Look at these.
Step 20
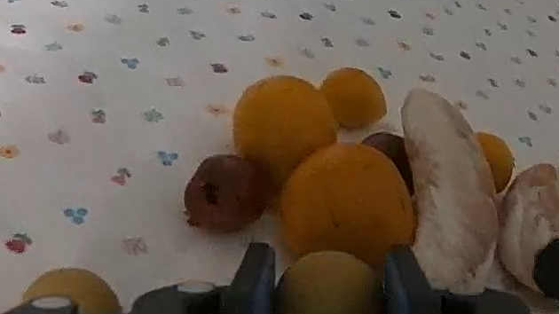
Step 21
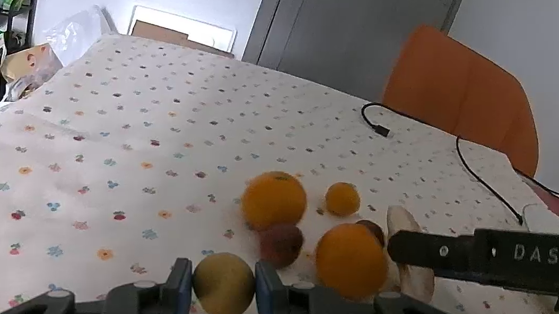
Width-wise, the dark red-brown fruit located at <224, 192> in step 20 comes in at 0.024 m.
